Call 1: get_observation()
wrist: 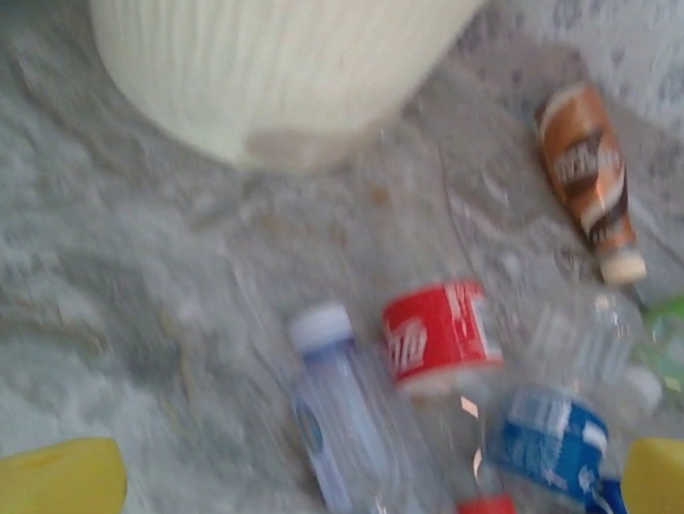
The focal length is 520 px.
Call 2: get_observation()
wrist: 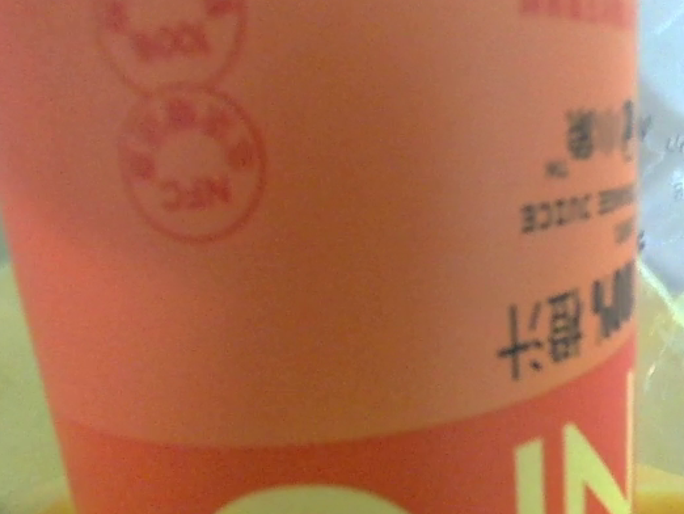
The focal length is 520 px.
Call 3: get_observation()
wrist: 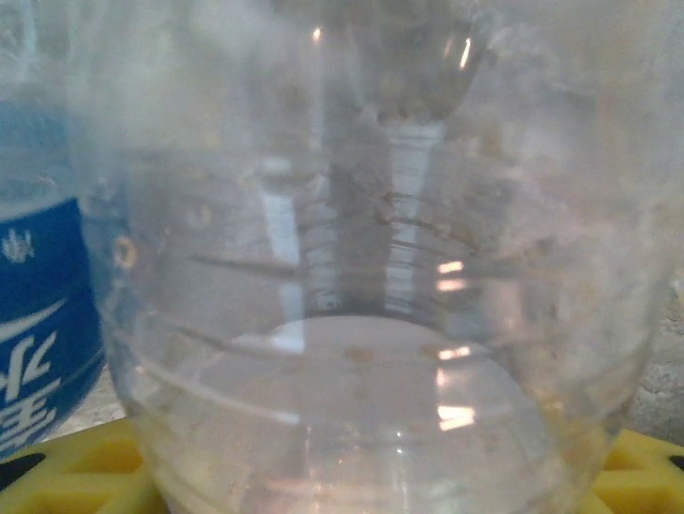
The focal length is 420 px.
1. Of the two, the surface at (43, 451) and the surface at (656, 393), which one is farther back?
surface at (656, 393)
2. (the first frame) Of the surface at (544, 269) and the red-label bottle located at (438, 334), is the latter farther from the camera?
no
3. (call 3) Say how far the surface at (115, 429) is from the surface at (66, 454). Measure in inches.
0.4
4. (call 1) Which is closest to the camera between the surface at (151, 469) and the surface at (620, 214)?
surface at (151, 469)
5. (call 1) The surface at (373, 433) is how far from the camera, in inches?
11.2
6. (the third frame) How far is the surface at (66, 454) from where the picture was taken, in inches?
2.5
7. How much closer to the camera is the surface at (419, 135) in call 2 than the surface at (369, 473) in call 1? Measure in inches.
8.9
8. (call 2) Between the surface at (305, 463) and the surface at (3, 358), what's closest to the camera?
surface at (305, 463)
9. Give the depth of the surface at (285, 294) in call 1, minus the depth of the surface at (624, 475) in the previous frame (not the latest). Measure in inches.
9.8
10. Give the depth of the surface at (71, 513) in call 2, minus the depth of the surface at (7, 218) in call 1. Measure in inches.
-8.0
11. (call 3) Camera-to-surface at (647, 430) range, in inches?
3.8
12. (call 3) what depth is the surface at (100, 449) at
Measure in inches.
2.7
